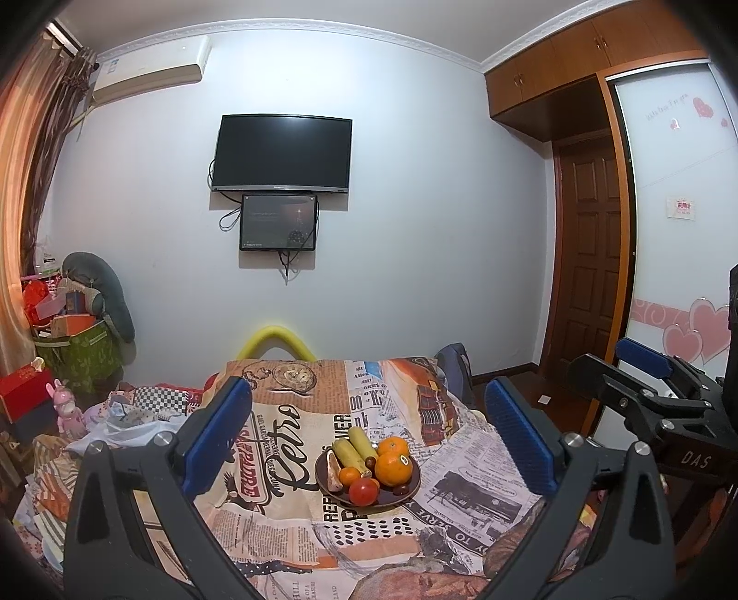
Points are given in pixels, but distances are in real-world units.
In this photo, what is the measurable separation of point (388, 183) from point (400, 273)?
537mm

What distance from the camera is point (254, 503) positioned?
34.7 centimetres

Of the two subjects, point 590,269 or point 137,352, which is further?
point 590,269

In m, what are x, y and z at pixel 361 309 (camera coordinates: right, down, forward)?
(-0.050, 0.073, 1.643)

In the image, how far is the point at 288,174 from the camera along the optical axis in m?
1.323

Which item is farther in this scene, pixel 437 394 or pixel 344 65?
pixel 344 65

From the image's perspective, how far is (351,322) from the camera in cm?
163.8

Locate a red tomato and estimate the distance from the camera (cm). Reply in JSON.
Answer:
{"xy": [363, 490], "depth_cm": 36.1}

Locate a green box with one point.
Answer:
[79, 356]

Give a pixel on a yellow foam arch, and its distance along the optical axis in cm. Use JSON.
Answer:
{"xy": [276, 342], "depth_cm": 149.3}

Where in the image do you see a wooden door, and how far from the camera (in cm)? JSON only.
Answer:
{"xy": [591, 259], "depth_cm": 163.3}

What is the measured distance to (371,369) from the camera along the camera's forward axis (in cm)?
86.5

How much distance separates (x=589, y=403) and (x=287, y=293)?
2248 millimetres

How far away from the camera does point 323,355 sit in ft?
5.314

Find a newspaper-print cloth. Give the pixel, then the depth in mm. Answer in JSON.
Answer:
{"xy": [286, 439], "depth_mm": 533}

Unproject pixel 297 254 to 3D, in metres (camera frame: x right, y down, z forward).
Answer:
(-0.389, -0.233, 1.483)

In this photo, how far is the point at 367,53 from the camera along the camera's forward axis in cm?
135.6

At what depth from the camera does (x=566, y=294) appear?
1871mm

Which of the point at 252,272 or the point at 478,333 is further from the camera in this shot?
the point at 478,333

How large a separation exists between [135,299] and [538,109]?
9.187 feet

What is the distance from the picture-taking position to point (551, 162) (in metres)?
1.861

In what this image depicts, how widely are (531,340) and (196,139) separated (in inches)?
113.23

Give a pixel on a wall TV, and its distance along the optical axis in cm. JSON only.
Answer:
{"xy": [282, 155], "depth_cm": 129.6}
